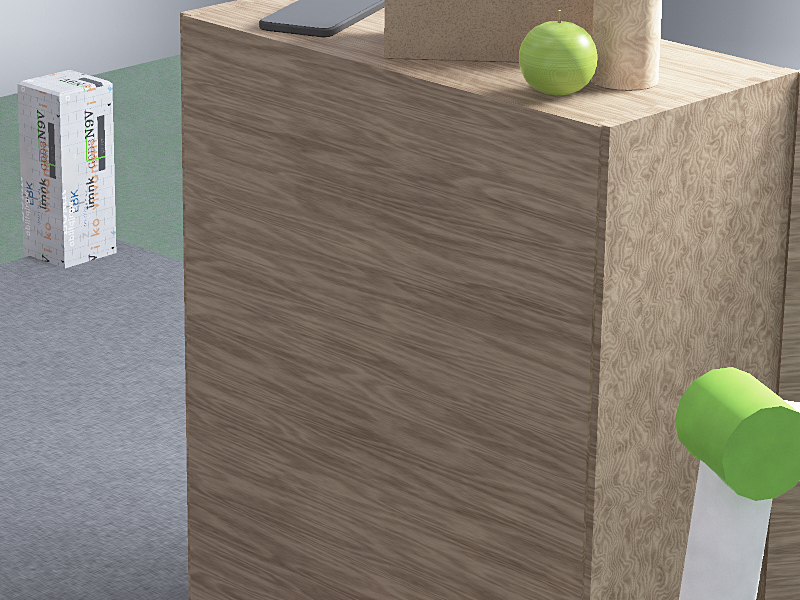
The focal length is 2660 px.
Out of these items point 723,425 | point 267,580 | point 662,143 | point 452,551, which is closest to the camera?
point 723,425

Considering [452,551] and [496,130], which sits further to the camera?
[452,551]

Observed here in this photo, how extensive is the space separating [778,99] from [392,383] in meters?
0.41

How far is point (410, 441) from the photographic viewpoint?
231.6 cm

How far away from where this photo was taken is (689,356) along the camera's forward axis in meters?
2.23

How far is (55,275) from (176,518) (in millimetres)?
827

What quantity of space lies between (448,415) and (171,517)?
2.373 feet

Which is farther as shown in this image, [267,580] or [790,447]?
[267,580]

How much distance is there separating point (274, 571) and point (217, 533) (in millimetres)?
80

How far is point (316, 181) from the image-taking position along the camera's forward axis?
2322 mm

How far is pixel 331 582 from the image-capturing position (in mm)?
2437

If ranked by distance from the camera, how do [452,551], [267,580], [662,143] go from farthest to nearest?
1. [267,580]
2. [452,551]
3. [662,143]

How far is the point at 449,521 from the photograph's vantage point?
90.75 inches

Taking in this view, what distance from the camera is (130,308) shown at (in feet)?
11.63

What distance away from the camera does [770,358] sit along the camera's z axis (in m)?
2.32

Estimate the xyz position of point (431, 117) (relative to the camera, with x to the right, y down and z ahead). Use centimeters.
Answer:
(2.6, -15.1, 220.3)

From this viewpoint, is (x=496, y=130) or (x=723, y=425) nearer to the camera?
(x=723, y=425)

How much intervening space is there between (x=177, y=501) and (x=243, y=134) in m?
0.70

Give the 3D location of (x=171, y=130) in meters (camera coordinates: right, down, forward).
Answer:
(-0.635, -0.471, 7.387)

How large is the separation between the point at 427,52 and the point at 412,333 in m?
0.24

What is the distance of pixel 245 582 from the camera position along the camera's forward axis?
8.293 ft

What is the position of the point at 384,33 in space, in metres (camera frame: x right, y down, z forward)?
(-0.013, -0.226, 2.253)

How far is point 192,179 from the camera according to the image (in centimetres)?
244.1
